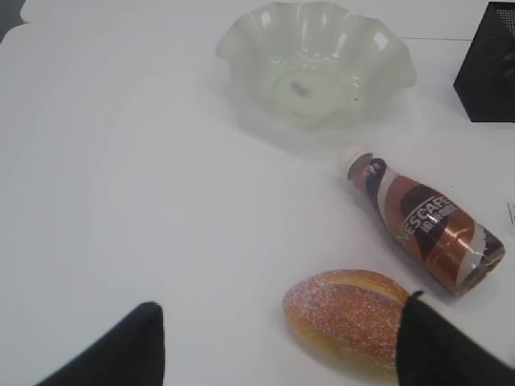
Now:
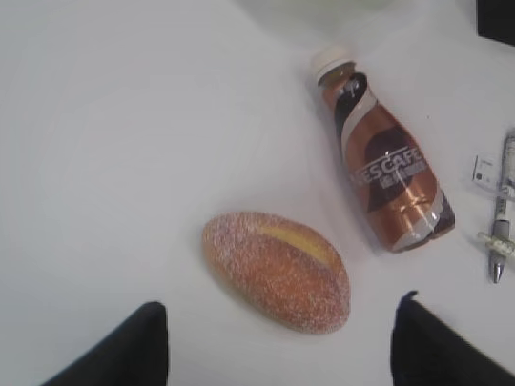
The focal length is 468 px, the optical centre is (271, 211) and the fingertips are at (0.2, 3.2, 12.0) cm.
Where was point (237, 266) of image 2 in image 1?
[318, 312]
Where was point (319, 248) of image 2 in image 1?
[385, 286]
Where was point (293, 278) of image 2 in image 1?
[368, 309]
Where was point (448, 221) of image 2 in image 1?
[495, 244]
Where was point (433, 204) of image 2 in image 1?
[474, 235]
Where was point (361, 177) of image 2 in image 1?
[405, 232]
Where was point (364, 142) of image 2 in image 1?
[397, 203]
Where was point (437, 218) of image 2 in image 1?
[483, 245]
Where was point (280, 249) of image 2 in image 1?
[350, 289]
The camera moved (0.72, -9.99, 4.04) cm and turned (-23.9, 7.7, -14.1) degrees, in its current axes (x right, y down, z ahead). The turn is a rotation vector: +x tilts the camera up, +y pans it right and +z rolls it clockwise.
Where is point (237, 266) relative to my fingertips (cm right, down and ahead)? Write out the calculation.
In image 1: (318, 312)
Lens distortion: small
With the camera's turn undone = (318, 312) rotated by (23.9, -7.7, 14.1) degrees = (253, 116)
Shift in y = 116 - 266 = -150 px
Pixels from centre = 116 - 211 = -95 px
Depth = (focal length * move down - pixels from centre * move ahead) / shift = (468 * (-9.99) - (-95) * 4.04) / (-150) = (-4675.32 - (-383.8)) / (-150) = -4291.52 / (-150) = 28.6 cm
Right of the camera = (x - centre x) * depth / focal length = (237 - 271) * 28.6 / 468 = -2.1 cm
Down from the camera = (y - centre y) * depth / focal length = (266 - 211) * 28.6 / 468 = 3.4 cm
Offset = (right, down, depth) - fingertips = (-2.1, 3.4, 28.6) - (0.2, 3.2, 12.0) = (-2.3, 0.2, 16.6) cm
Between the fingers? no
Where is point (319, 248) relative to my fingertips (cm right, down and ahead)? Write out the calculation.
In image 1: (385, 286)
Lens distortion: small
With the camera's turn undone = (385, 286) rotated by (23.9, -7.7, 14.1) degrees = (324, 108)
Shift in y = 108 - 248 = -140 px
Pixels from centre = 108 - 211 = -103 px
Depth = (focal length * move down - pixels from centre * move ahead) / shift = (468 * (-9.99) - (-103) * 4.04) / (-140) = (-4675.32 - (-416.12)) / (-140) = -4259.2 / (-140) = 30.4 cm
Right of the camera = (x - centre x) * depth / focal length = (319 - 271) * 30.4 / 468 = 3.1 cm
Down from the camera = (y - centre y) * depth / focal length = (248 - 211) * 30.4 / 468 = 2.4 cm
Offset = (right, down, depth) - fingertips = (3.1, 2.4, 30.4) - (0.2, 3.2, 12.0) = (2.9, -0.8, 18.4) cm
Between the fingers? no
